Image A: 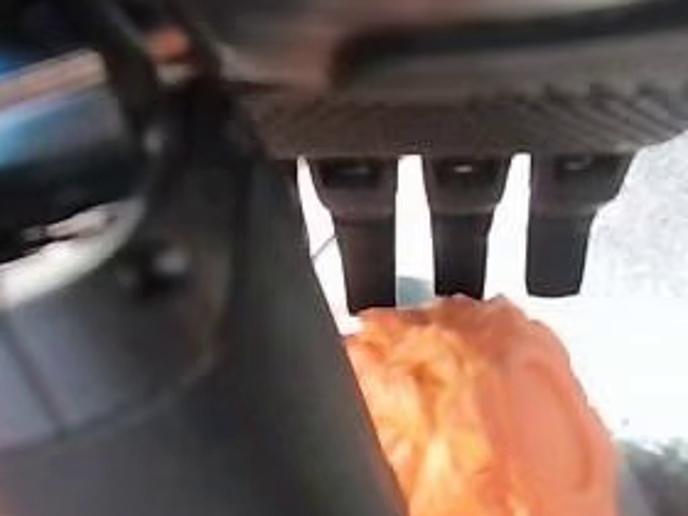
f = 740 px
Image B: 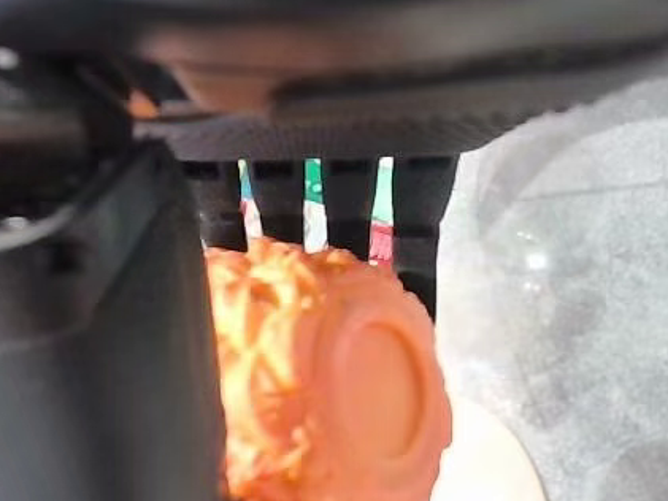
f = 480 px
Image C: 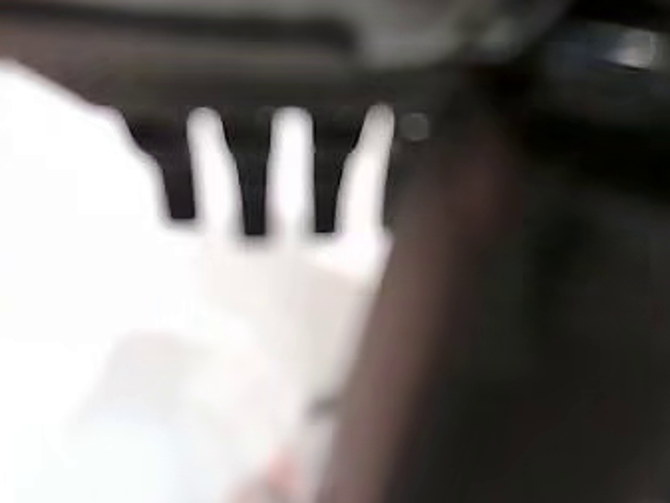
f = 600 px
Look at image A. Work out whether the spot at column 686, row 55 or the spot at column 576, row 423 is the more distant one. the spot at column 576, row 423
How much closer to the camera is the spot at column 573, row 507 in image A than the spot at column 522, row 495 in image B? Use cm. 19.9 centimetres
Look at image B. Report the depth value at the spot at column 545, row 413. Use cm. about 32.9 centimetres
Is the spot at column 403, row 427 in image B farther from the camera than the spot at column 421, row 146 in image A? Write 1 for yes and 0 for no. 1
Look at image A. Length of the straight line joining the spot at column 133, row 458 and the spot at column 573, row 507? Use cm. about 8.9 centimetres
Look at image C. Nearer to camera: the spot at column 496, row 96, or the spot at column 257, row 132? the spot at column 496, row 96
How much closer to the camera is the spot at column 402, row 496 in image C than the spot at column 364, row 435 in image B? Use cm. 2.4 centimetres
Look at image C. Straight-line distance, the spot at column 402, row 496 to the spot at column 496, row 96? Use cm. about 4.9 centimetres
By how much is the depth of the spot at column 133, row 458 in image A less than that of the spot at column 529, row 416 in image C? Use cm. 2.0 centimetres
